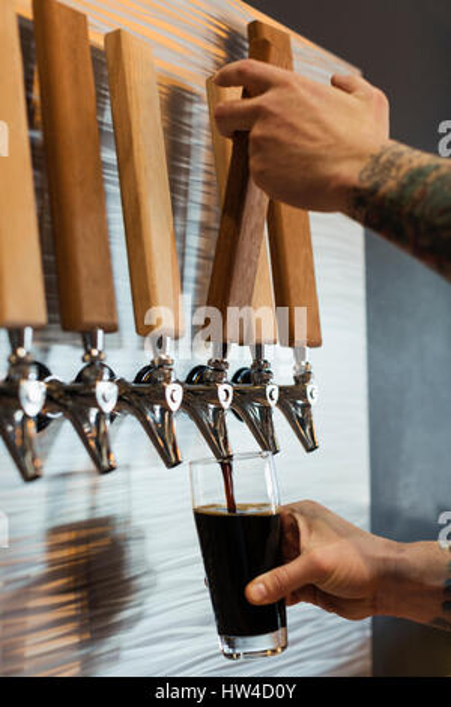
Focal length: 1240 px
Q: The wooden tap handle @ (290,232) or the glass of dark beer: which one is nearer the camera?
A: The glass of dark beer
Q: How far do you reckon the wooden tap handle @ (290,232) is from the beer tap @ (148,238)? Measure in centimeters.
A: 17.8 centimeters
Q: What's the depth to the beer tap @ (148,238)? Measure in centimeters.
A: 93.8 centimeters
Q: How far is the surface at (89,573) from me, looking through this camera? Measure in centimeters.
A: 99.2 centimeters
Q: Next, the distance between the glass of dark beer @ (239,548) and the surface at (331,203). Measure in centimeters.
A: 25.9 centimeters
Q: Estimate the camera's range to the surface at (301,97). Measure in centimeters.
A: 87.8 centimeters
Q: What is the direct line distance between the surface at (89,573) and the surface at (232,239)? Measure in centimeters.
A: 29.0 centimeters
